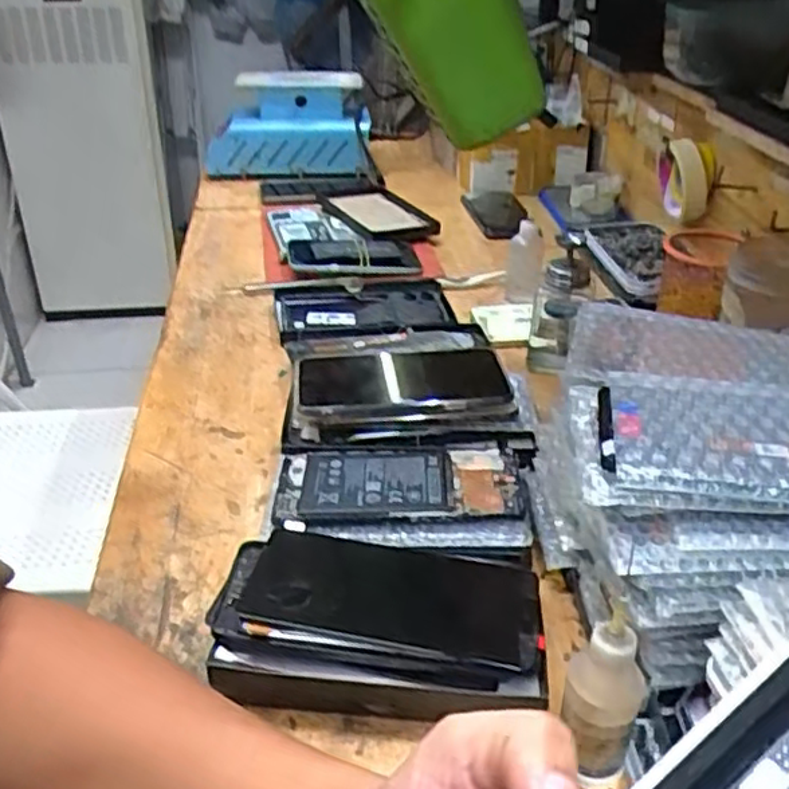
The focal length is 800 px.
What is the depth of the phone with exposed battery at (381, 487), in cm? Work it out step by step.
Edges: (275, 491), (521, 487)
Physical size ≈ 16.6 cm
Apparent size = sqrt((521 - 275)^2 + (491 - 487)^2) = 246 px
Depth = focal length * physical size / apparent size = 800 * 16.6 / 246 = 54.0 cm
